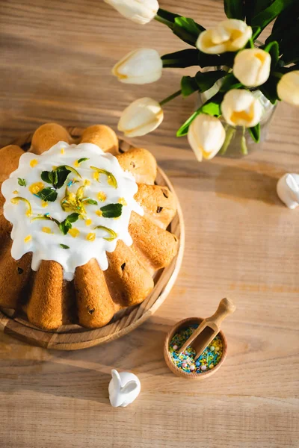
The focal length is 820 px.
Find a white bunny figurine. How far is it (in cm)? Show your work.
Location: (123, 388)
Opposite edges: (117, 407), (128, 372)
Size in pixels = sqrt((128 - 117)^2 + (407 - 372)^2) = 37 px
Physical size ≈ 4.6 cm
Distance from the camera = focal length * physical size / size in pixels = 820 * 4.6 / 37 = 101.9 cm
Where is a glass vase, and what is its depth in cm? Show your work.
Location: (240, 133)
Opposite edges: (213, 86), (257, 150)
Size in pixels = sqrt((257 - 213)^2 + (150 - 86)^2) = 78 px
Physical size ≈ 10.3 cm
Distance from the camera = focal length * physical size / size in pixels = 820 * 10.3 / 78 = 108.3 cm
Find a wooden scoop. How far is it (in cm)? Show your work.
Location: (208, 328)
Opposite edges: (181, 352), (231, 301)
Size in pixels = sqrt((231 - 181)^2 + (352 - 301)^2) = 71 px
Physical size ≈ 8.9 cm
Distance from the camera = focal length * physical size / size in pixels = 820 * 8.9 / 71 = 102.8 cm
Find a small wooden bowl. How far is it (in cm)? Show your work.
Location: (181, 371)
Opposite edges: (171, 328), (212, 374)
Size in pixels = sqrt((212 - 171)^2 + (374 - 328)^2) = 62 px
Physical size ≈ 7.9 cm
Distance from the camera = focal length * physical size / size in pixels = 820 * 7.9 / 62 = 104.5 cm
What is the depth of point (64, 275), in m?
0.979
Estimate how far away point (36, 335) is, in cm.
102.9
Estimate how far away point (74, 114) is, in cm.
114.0
